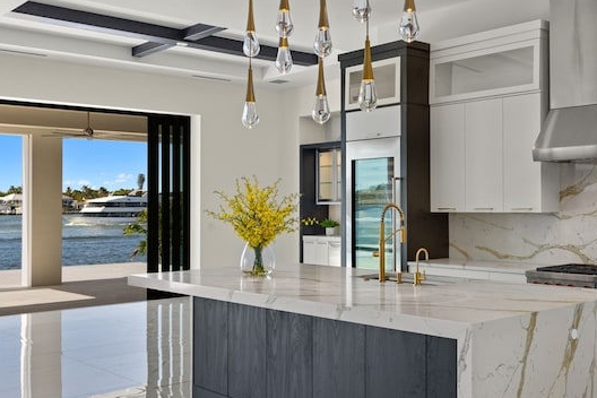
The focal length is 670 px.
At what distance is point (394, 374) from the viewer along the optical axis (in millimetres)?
3102

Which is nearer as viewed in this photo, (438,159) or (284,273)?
(284,273)

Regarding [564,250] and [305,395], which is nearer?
[305,395]

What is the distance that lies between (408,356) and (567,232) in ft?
8.94

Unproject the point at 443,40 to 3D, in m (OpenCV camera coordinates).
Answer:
(1.29, -1.41, 5.94)

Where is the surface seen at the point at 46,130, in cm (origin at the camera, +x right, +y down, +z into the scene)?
(-454, -123, 1224)

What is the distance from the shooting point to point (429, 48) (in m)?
5.81

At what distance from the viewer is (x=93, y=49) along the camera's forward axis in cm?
768

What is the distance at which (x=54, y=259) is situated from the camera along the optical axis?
1227cm

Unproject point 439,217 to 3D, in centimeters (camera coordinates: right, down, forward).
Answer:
(125, 17, 597)

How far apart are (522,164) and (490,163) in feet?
0.99

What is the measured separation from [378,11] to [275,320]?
131 inches

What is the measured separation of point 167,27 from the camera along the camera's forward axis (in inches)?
279

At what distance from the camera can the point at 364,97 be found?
3298 mm

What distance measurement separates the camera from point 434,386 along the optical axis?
2919 millimetres

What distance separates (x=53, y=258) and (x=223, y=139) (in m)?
4.77

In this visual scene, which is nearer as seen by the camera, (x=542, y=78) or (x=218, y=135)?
(x=542, y=78)

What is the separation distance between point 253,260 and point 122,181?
11.7 m

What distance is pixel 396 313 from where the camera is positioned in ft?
8.66

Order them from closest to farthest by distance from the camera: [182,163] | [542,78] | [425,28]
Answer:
[542,78], [425,28], [182,163]

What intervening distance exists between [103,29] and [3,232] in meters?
10.6

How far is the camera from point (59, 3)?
6.33 m

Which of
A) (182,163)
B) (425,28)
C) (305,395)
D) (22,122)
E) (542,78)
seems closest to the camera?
(305,395)
